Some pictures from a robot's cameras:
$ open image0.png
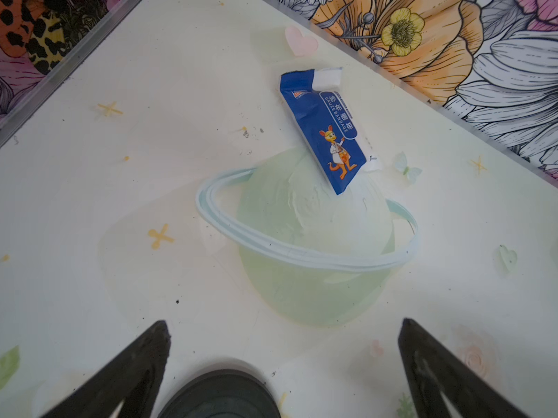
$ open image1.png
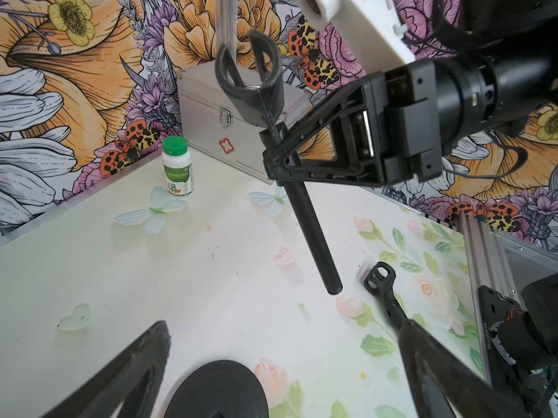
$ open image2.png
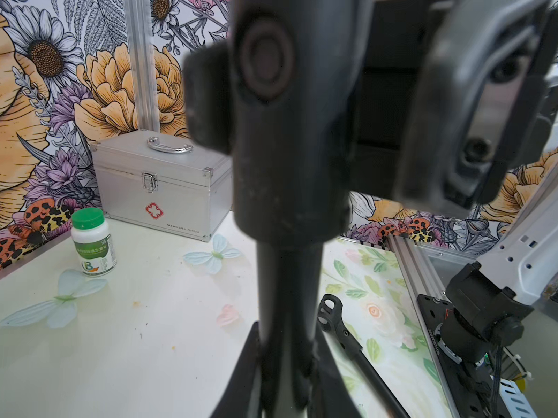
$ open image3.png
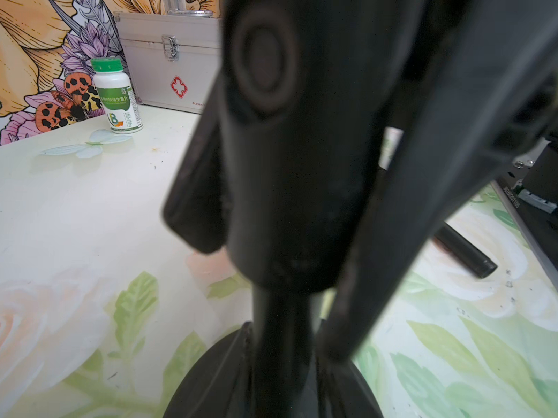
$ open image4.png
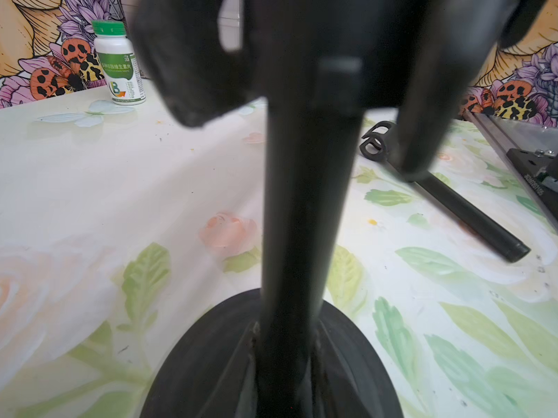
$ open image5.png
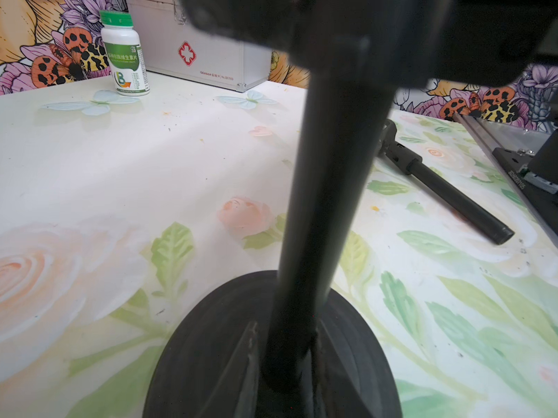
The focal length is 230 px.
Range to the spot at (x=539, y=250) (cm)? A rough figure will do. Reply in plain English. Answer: 21 centimeters, roughly.
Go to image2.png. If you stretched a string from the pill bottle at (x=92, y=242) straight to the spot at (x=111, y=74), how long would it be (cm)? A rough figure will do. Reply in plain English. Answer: It comes to 38 centimeters.
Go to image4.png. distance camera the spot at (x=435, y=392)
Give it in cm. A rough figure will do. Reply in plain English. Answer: 12 centimeters, roughly.
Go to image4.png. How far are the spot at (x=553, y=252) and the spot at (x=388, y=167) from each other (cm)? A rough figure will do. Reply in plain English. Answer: It's about 16 centimeters.
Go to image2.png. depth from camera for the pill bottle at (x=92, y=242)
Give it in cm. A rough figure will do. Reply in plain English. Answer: 39 centimeters.
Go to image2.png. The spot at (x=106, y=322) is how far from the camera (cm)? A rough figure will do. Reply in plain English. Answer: The camera is 37 centimeters from the spot at (x=106, y=322).
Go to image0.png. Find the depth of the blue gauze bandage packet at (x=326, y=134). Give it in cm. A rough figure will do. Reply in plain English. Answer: The camera is 27 centimeters from the blue gauze bandage packet at (x=326, y=134).
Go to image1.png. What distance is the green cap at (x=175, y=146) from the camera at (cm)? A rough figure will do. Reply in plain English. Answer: Roughly 42 centimeters.
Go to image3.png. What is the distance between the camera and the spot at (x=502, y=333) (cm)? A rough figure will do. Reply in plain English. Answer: I'd say 16 centimeters.
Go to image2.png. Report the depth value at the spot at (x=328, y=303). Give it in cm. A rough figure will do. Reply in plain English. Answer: It's about 44 centimeters away.
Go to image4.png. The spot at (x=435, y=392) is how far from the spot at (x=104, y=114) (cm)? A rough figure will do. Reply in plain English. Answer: My estimate is 48 centimeters.
